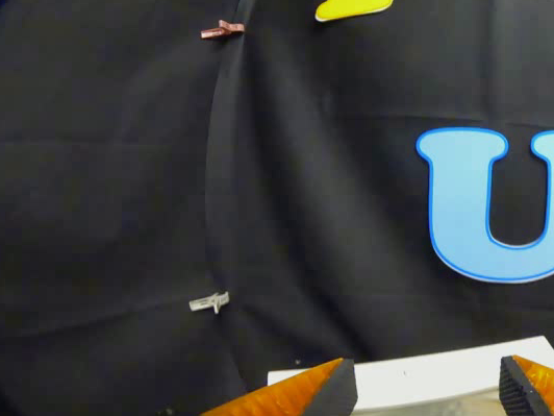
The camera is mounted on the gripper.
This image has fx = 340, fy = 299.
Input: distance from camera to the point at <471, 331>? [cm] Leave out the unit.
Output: 50.1
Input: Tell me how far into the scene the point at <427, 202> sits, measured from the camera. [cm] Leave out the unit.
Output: 55.0
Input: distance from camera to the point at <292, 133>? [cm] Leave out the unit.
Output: 68.6
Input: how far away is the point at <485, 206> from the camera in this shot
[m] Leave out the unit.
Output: 0.477
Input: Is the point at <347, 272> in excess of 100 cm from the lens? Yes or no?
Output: No.
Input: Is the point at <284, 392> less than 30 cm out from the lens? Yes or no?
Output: Yes.
